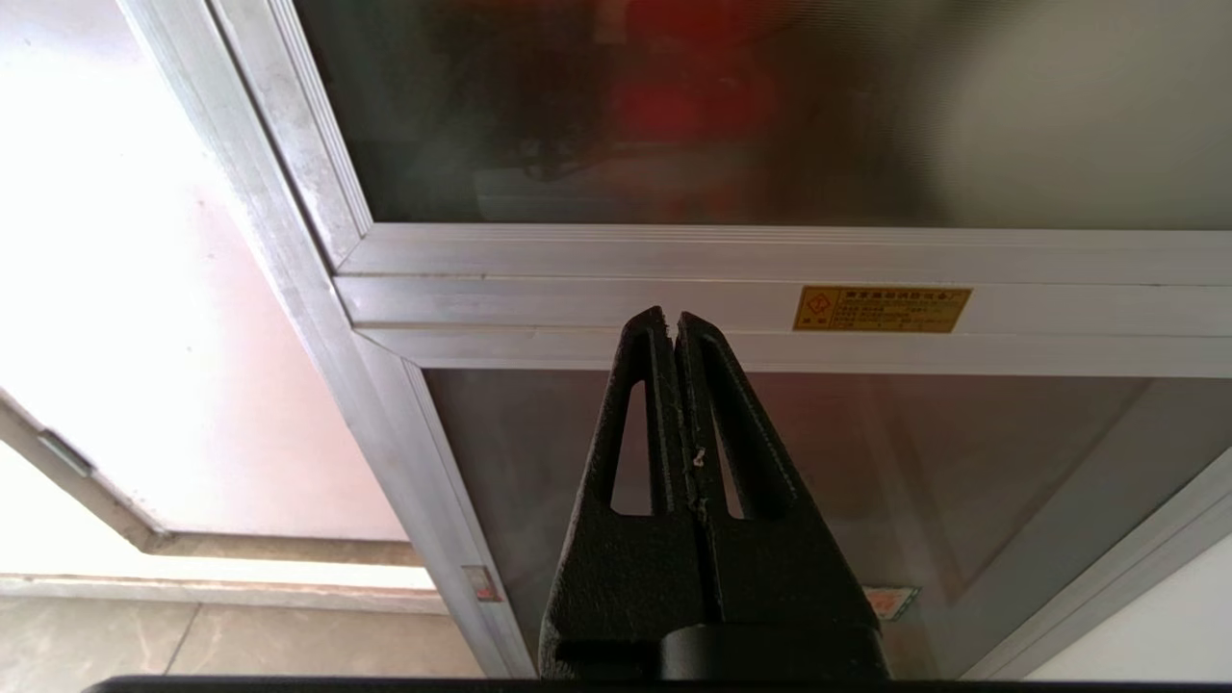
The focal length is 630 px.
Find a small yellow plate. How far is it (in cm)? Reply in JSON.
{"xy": [882, 309], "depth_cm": 35.0}
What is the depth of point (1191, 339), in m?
0.35
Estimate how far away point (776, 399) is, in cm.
41.1
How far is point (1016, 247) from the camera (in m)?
0.32
